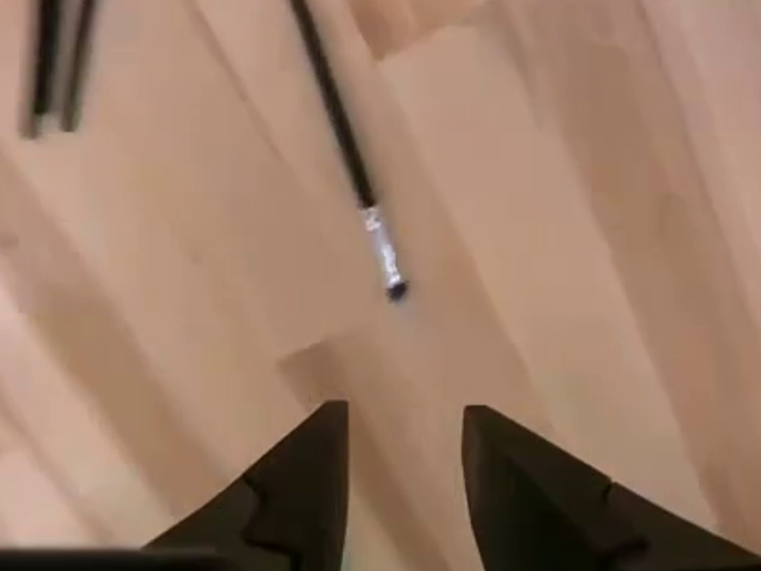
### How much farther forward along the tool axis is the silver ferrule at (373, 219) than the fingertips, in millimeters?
125

